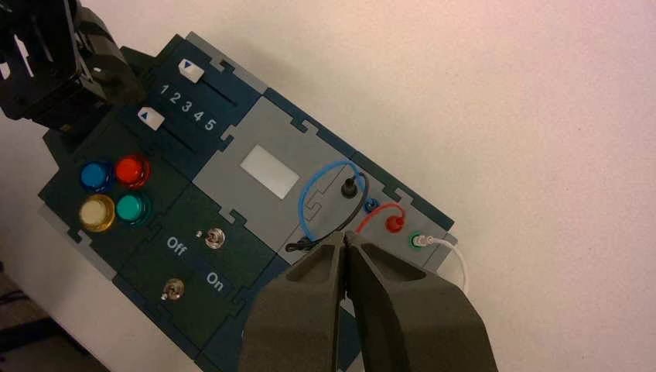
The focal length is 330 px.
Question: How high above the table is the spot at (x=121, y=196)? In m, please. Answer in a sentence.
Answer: Its height is 0.09 metres.

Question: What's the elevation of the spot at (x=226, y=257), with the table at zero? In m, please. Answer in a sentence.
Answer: It's 0.09 metres up.

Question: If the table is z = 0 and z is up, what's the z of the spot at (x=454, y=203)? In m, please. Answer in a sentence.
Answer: Its height is 0.00 metres.

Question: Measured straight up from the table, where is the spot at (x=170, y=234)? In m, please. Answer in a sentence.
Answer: Its height is 0.09 metres.

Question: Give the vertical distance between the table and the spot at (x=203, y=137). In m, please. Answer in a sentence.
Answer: It's 0.09 metres up.

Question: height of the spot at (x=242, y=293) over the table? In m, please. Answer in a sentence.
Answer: Its height is 0.09 metres.

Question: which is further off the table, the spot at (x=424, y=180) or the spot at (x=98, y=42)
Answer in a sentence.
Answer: The spot at (x=98, y=42) is higher.

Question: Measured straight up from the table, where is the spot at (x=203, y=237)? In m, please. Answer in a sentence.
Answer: Its height is 0.09 metres.

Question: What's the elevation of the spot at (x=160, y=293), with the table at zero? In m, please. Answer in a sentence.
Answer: It's 0.09 metres up.

